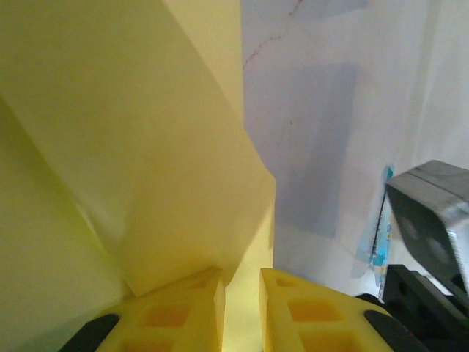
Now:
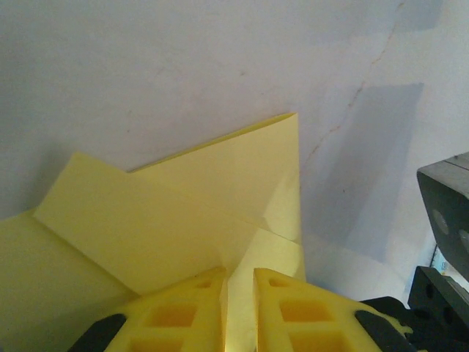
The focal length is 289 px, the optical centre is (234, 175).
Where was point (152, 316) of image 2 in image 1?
on the gripper
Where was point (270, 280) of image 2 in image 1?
on the gripper
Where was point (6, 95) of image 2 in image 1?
out of view
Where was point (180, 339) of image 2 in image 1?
on the gripper
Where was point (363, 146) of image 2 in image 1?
[308, 73]
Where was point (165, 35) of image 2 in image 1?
out of view
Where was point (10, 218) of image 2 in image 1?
out of view
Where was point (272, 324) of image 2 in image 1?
on the gripper
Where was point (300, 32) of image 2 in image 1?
out of view
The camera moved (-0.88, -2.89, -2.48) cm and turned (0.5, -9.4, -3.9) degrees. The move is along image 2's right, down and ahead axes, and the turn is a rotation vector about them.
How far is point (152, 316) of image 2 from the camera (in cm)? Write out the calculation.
Match in image 1: it moves with the camera, so can't triangulate
Depth by eye ≈ 6.6 cm
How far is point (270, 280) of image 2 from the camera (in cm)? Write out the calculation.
Match in image 1: it moves with the camera, so can't triangulate
Depth by eye ≈ 8.1 cm
